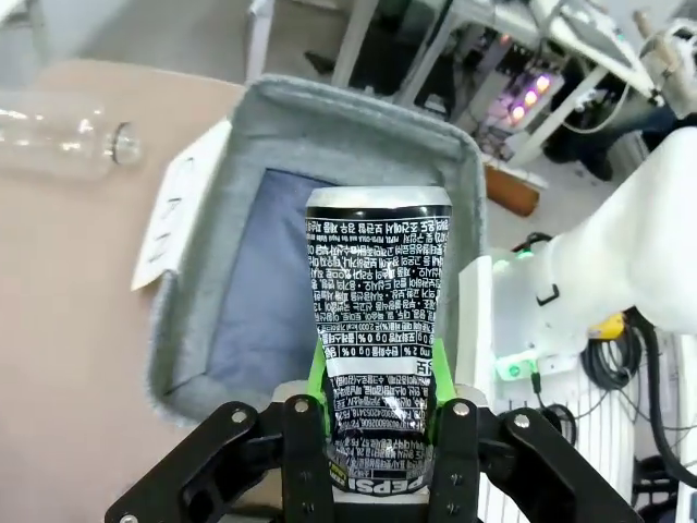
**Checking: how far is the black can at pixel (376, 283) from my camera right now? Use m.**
0.109 m.

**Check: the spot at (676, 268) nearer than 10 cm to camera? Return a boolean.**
False

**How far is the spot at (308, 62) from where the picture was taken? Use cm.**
156.7 cm.

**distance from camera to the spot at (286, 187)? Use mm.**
381 mm.

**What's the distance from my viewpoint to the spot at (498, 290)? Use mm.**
488 mm.

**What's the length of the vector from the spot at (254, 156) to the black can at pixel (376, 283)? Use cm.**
30.4 cm.

